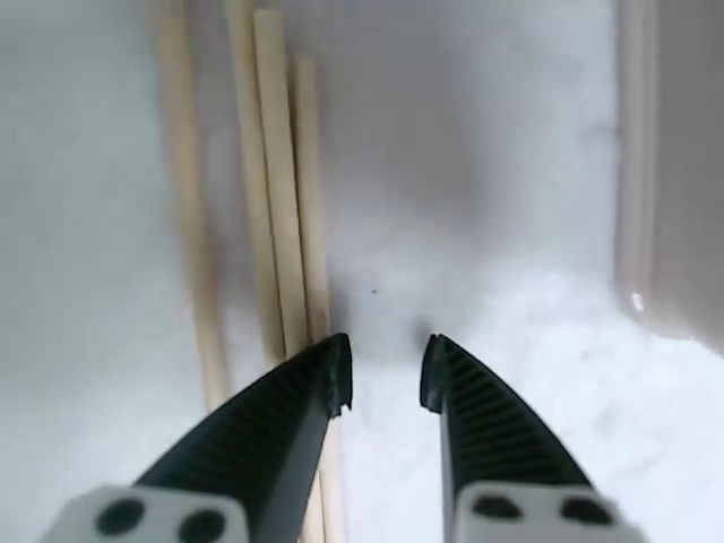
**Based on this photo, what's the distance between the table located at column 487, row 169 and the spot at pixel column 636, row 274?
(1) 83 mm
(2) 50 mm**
(2)

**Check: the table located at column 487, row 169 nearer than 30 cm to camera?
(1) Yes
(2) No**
(1)

